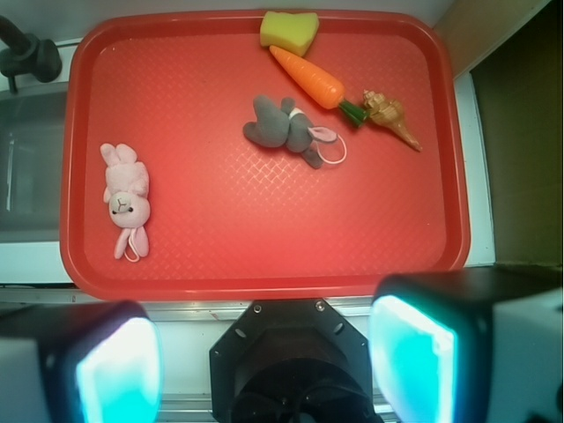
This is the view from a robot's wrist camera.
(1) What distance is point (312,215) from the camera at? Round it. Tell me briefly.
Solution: Around 30cm.
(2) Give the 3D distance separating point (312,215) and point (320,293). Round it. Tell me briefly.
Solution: Around 8cm, point to point.
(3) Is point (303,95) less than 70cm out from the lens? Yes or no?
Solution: yes
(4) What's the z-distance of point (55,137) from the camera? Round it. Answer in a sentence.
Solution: It's roughly 32cm from the lens.
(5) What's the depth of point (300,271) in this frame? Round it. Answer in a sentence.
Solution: I'd estimate 30cm.
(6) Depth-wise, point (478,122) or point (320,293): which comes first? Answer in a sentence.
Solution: Point (320,293) is nearer.
